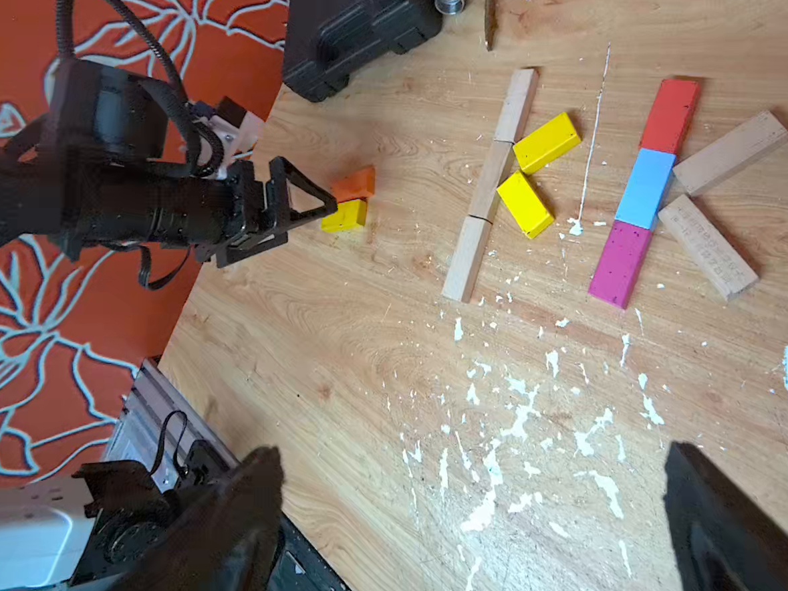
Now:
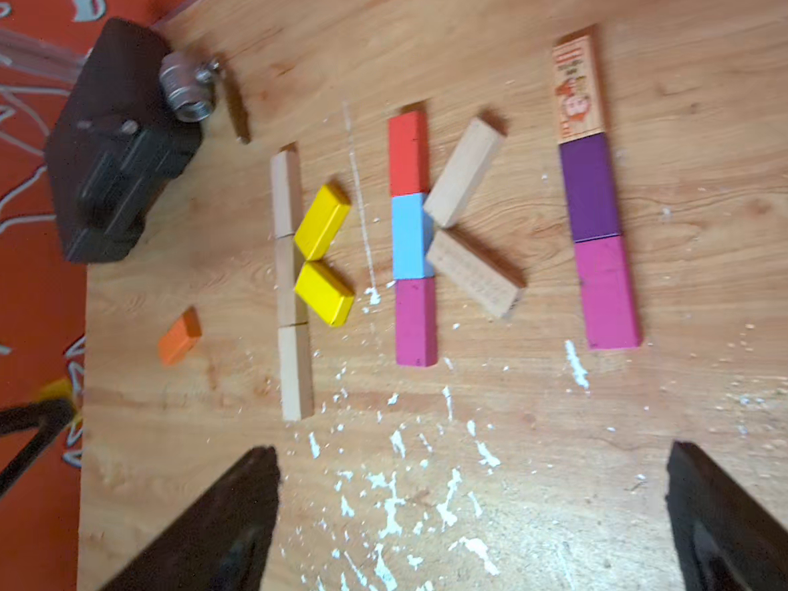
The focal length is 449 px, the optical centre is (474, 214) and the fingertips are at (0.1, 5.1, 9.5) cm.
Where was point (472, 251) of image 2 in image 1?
[714, 226]
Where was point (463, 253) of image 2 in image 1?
[704, 224]
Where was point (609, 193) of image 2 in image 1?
out of view
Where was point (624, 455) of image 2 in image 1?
out of view
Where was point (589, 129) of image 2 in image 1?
out of view
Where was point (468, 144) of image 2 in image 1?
[748, 131]
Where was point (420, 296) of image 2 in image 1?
[638, 244]
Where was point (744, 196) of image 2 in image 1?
out of view
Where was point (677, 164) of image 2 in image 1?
out of view
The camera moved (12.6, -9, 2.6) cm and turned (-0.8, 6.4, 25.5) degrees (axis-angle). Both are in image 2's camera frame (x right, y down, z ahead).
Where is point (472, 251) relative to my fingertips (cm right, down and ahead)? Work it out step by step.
Same point in image 1: (714, 226)
Lens distortion: small
With the camera's turn undone = (714, 226) rotated by (0.8, -6.4, -25.5) degrees = (636, 131)
Parallax in x = 636 - 472 = 164 px
Pixels from centre = 636 - 474 = 162 px
Depth = (focal length * move right - pixels from centre * move ahead) / parallax = (449 * 12.6 - 162 * 2.6) / 164 = (5657.4 - 421.2) / 164 = 5236.2 / 164 = 31.9 cm
Right of the camera = (x - centre x) * depth / focal length = (472 - 474) * 31.9 / 449 = -0.1 cm
Down from the camera = (y - centre y) * depth / focal length = (251 - 214) * 31.9 / 449 = 2.6 cm
Offset = (right, down, depth) - fingertips = (-0.1, 2.6, 31.9) - (0.1, 5.1, 9.5) = (-0.2, -2.5, 22.4) cm
Between the fingers? no
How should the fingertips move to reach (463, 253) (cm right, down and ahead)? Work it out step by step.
Same point in image 1: (704, 224)
Lens distortion: small
With the camera's turn undone = (704, 224) rotated by (0.8, -6.4, -25.5) degrees = (627, 133)
Parallax in x = 627 - 463 = 164 px
Pixels from centre = 627 - 474 = 153 px
Depth = (focal length * move right - pixels from centre * move ahead) / parallax = (449 * 12.6 - 153 * 2.6) / 164 = (5657.4 - 397.8) / 164 = 5259.6 / 164 = 32.1 cm
Right of the camera ≈ -0.8 cm
Down from the camera ≈ 2.6 cm
Offset = (right, down, depth) - fingertips = (-0.8, 2.6, 32.1) - (0.1, 5.1, 9.5) = (-0.9, -2.5, 22.6) cm
Between the fingers? no
